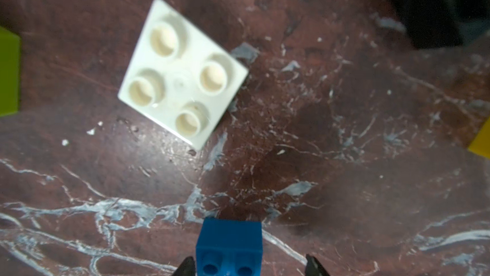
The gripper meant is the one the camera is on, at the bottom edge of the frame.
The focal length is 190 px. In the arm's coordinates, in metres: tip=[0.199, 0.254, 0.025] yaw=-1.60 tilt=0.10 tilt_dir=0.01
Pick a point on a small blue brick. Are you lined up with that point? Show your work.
Small blue brick: pixel (229, 261)
Spot straight below the gripper: (250, 265)
Offset right in the picture ≈ -0.010 m
Offset up in the picture ≈ 0.005 m
Picture right, in the arm's axes = (cos(yaw), sin(yaw)) = (cos(-1.60), sin(-1.60)) = (-0.029, -1.000)
Picture up, in the arm's axes = (-sin(yaw), cos(yaw)) = (1.000, -0.029)
Move = offset right × picture right + offset up × picture up = -0.010 × (-0.029, -1.000) + 0.005 × (1.000, -0.029) = (0.005, 0.010) m
Goal = tip + move = (0.199, 0.254) + (0.005, 0.010) = (0.204, 0.264) m
Length of the move = √(0.005² + 0.010²) = 0.011 m
Lined up (within 0.02 m)? 0.011 < 0.02, so yes
